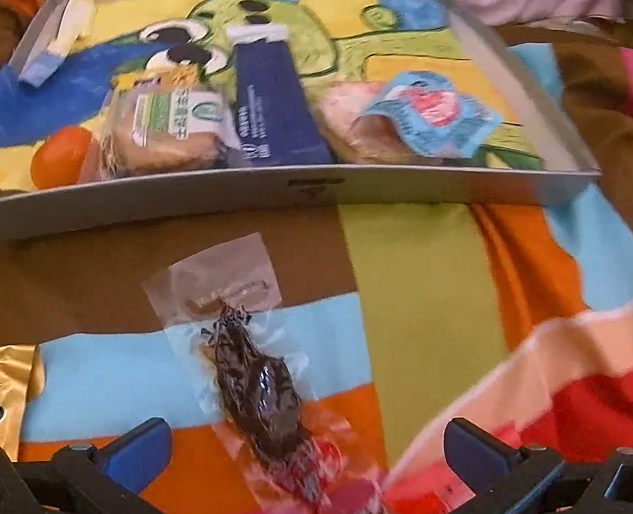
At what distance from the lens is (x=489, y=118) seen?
22.5 centimetres

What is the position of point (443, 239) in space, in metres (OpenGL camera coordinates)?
(0.065, 0.010, -0.213)

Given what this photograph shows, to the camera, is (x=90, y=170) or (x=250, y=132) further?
(x=250, y=132)

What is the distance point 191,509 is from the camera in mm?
136

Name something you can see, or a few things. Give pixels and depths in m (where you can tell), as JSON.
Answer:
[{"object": "shallow grey tray", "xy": [246, 192], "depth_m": 0.182}, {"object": "light blue packet", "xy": [423, 110], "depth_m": 0.205}, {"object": "green-labelled bun packet", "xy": [169, 127], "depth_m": 0.171}, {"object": "dark blue stick packet", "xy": [269, 98], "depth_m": 0.218}, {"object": "clear-wrapped dark snack", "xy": [258, 394]}, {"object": "orange sweet", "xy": [61, 161], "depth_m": 0.165}]

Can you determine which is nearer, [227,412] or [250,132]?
[227,412]

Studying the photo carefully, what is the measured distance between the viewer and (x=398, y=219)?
212 millimetres

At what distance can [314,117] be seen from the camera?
0.216m

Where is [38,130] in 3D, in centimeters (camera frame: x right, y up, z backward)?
(-15.6, 7.9, -19.8)

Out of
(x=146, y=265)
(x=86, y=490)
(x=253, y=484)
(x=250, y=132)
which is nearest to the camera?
(x=86, y=490)

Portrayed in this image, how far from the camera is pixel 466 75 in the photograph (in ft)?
1.017

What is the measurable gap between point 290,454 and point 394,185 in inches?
5.11

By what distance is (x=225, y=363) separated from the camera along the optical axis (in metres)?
0.160

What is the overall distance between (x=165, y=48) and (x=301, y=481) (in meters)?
0.282

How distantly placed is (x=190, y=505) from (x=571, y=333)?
0.207 metres

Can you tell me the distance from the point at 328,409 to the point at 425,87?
0.179 m

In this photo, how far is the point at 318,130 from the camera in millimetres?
208

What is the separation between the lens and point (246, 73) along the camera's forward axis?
233 mm
